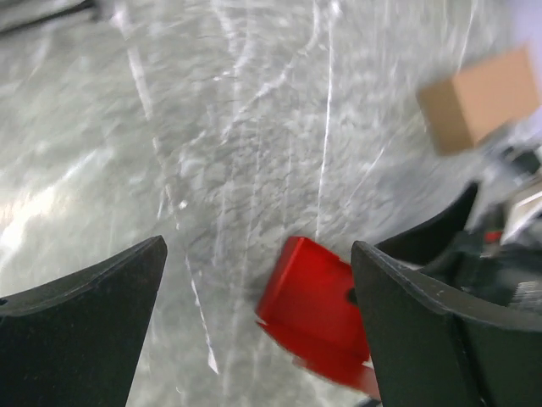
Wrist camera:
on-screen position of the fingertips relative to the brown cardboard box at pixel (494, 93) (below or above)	below
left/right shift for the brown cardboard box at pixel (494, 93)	28.2 cm to the right
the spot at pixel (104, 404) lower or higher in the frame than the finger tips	lower
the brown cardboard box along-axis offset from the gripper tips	29.1 cm
